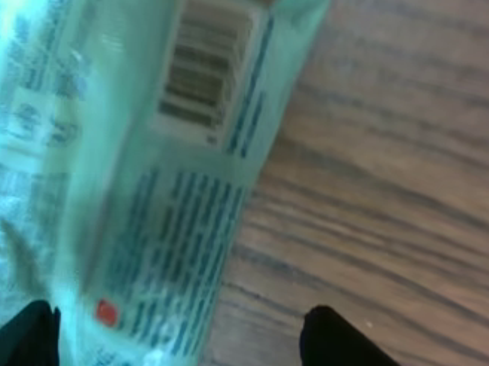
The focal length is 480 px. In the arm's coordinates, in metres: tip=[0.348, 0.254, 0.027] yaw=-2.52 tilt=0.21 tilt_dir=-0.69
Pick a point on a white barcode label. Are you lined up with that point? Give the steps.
White barcode label: at (216, 29)
Spot straight below the gripper: (200, 255)
Error right in the picture ≈ 0.003 m
Error up in the picture ≈ 0.058 m
Picture right, in the arm's axes = (cos(yaw), sin(yaw)) = (cos(-2.52), sin(-2.52)) = (-0.813, -0.582)
Picture up, in the arm's axes = (-sin(yaw), cos(yaw)) = (0.582, -0.813)
Move = error right × picture right + error up × picture up = 0.003 × (-0.813, -0.582) + 0.058 × (0.582, -0.813) = (0.031, -0.049) m
Goal = tip + move = (0.348, 0.254) + (0.031, -0.049) = (0.379, 0.205) m
Length of the move = √(0.031² + (-0.049)²) = 0.058 m
Lined up (within 0.02 m)? 0.058 ≥ 0.02, so no
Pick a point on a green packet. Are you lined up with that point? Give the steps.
Green packet: at (113, 66)
Spot straight below the gripper: (200, 255)
Error right in the picture ≈ -0.019 m
Error up in the picture ≈ 0.051 m
Picture right, in the arm's axes = (cos(yaw), sin(yaw)) = (cos(-2.52), sin(-2.52)) = (-0.813, -0.582)
Picture up, in the arm's axes = (-sin(yaw), cos(yaw)) = (0.582, -0.813)
Move = error right × picture right + error up × picture up = -0.019 × (-0.813, -0.582) + 0.051 × (0.582, -0.813) = (0.045, -0.030) m
Goal = tip + move = (0.348, 0.254) + (0.045, -0.030) = (0.393, 0.224) m
Length of the move = √(0.045² + (-0.030)²) = 0.054 m
Lined up (within 0.02 m)? 0.054 ≥ 0.02, so no
